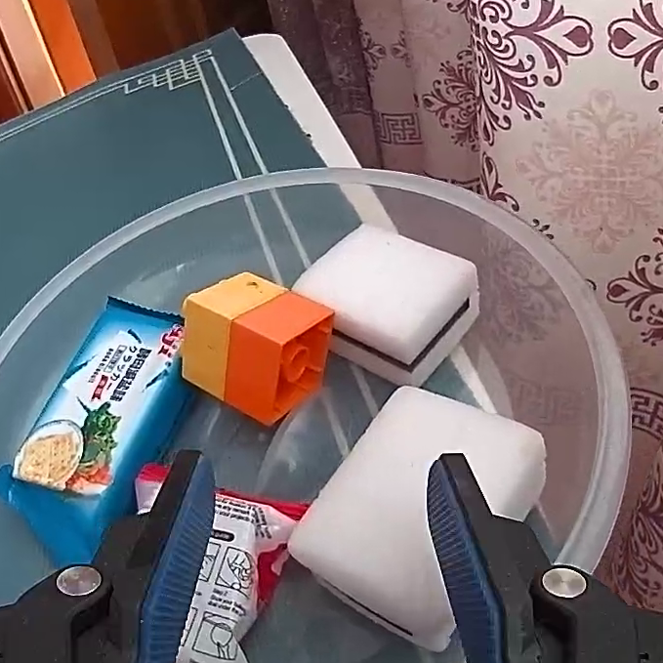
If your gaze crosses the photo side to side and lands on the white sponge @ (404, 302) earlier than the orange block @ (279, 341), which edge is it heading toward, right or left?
left
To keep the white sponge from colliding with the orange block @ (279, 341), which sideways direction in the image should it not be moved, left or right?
left
